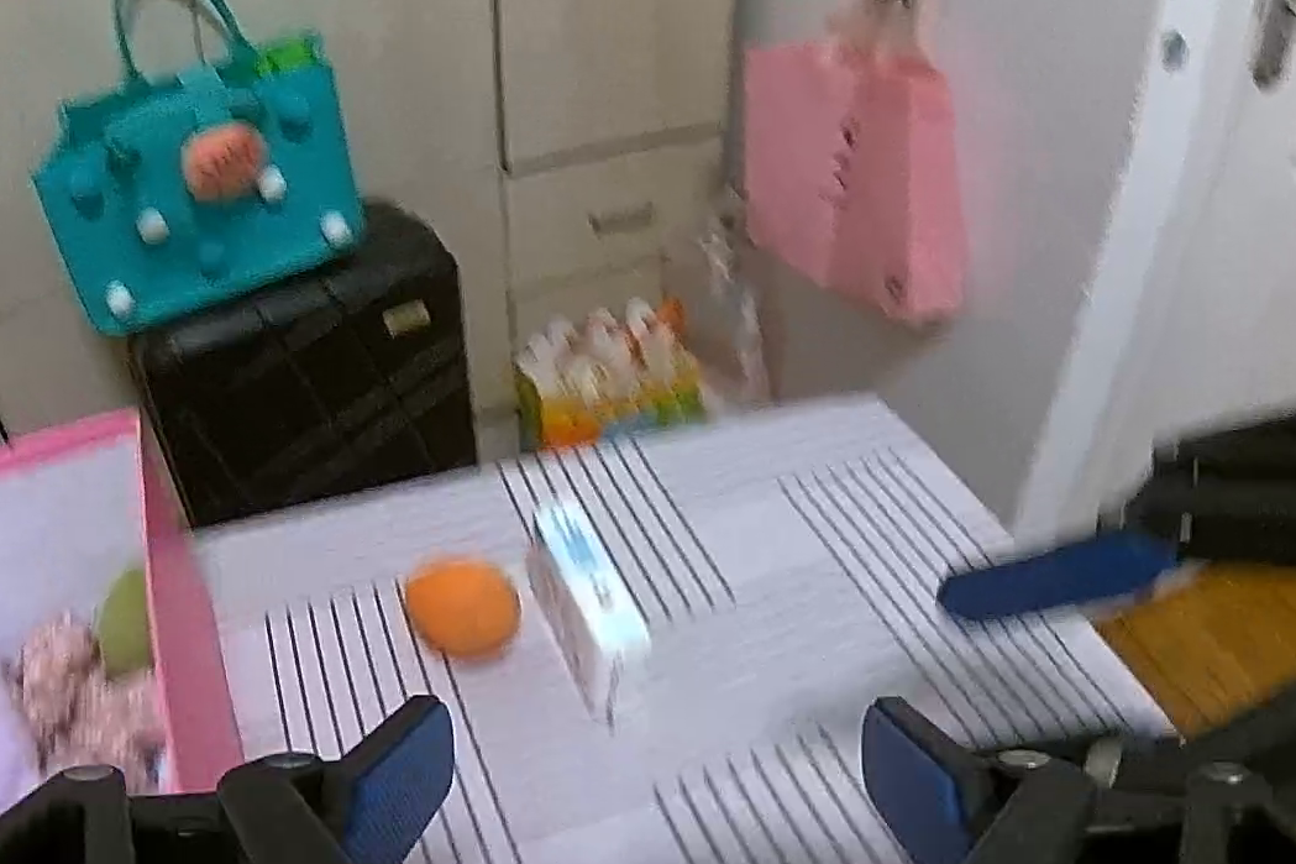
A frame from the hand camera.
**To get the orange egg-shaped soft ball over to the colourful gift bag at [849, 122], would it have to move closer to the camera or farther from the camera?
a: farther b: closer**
a: farther

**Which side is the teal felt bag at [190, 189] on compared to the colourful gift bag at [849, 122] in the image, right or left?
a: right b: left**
b: left

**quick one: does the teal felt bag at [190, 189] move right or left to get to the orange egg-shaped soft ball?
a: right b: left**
a: right

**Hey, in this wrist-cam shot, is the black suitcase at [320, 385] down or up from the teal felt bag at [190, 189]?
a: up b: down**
b: down

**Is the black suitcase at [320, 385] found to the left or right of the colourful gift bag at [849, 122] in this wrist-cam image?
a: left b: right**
a: left

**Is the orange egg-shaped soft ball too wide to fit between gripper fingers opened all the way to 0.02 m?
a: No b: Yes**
b: Yes

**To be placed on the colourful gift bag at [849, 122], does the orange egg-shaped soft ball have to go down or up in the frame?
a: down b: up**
b: up

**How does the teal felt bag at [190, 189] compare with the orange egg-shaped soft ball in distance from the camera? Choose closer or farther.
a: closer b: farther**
b: farther

